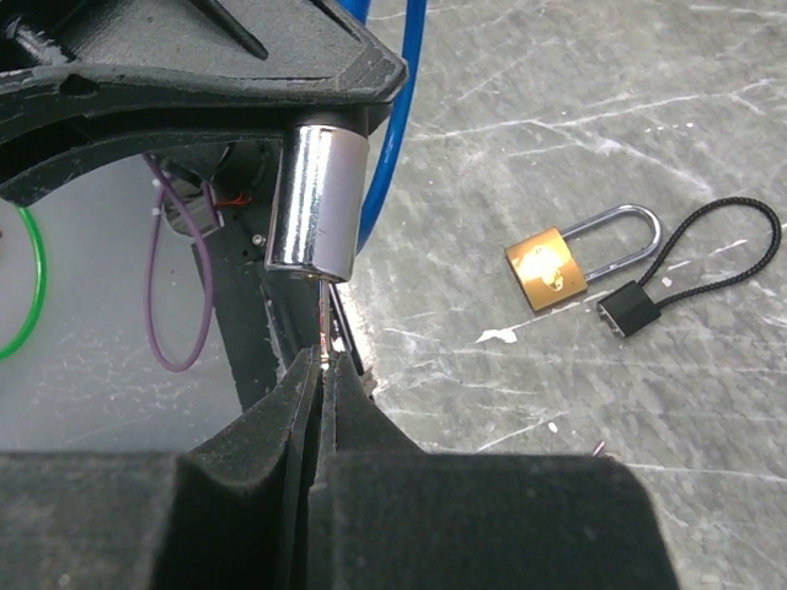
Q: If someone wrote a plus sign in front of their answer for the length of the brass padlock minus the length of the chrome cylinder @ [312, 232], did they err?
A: No.
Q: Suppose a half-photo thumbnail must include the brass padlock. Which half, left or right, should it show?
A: Right.
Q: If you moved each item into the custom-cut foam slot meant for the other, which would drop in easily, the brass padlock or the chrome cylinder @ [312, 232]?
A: The chrome cylinder.
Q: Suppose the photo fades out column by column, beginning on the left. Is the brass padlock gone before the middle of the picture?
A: No.
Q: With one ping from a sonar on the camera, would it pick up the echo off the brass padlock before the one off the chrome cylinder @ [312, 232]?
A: No.
